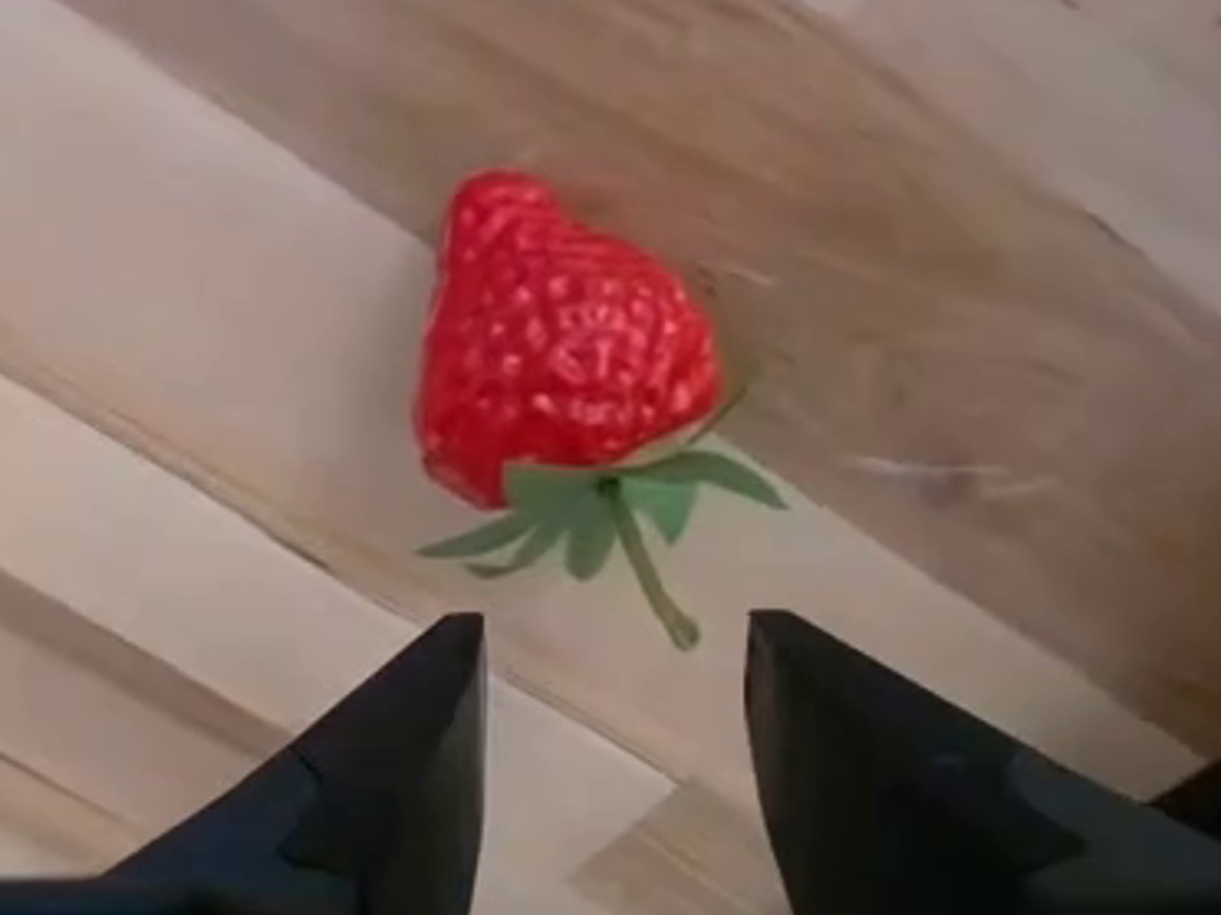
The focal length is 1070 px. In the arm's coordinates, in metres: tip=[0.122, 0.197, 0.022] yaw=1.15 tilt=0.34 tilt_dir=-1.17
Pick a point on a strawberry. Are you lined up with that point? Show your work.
Strawberry: at (567, 353)
Spot straight below the gripper: (664, 493)
Gap right in the picture ~ -0.011 m
Gap up in the picture ~ 0.024 m
Picture right, in the arm's axes = (cos(yaw), sin(yaw)) = (cos(1.15), sin(1.15)) = (0.408, 0.913)
Picture up, in the arm's axes = (-sin(yaw), cos(yaw)) = (-0.913, 0.408)
Move = gap right * picture right + gap up * picture up = -0.011 * (0.408, 0.913) + 0.024 * (-0.913, 0.408) = (-0.026, 0.000) m
Goal = tip + move = (0.122, 0.197) + (-0.026, 0.000) = (0.096, 0.197) m
Length of the move = sqrt((-0.026)**2 + 0.000**2) = 0.026 m
Lined up (within 0.02 m)? 0.026 >= 0.02, so no
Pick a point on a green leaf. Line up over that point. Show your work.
Green leaf: at (686, 469)
Spot straight below the gripper: (664, 493)
Gap right in the picture ~ 0.002 m
Gap up in the picture ~ 0.003 m
Picture right, in the arm's axes = (cos(yaw), sin(yaw)) = (cos(1.15), sin(1.15)) = (0.408, 0.913)
Picture up, in the arm's axes = (-sin(yaw), cos(yaw)) = (-0.913, 0.408)
Move = gap right * picture right + gap up * picture up = 0.002 * (0.408, 0.913) + 0.003 * (-0.913, 0.408) = (-0.002, 0.003) m
Goal = tip + move = (0.122, 0.197) + (-0.002, 0.003) = (0.120, 0.200) m
Length of the move = sqrt((-0.002)**2 + 0.003**2) = 0.004 m
Lined up before moving (within 0.02 m)? 0.004 < 0.02, so yes
